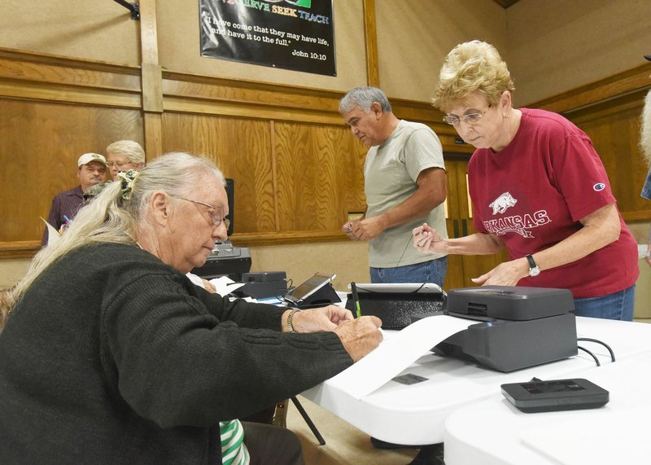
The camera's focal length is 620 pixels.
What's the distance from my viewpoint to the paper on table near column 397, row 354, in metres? roughly 1.165 m
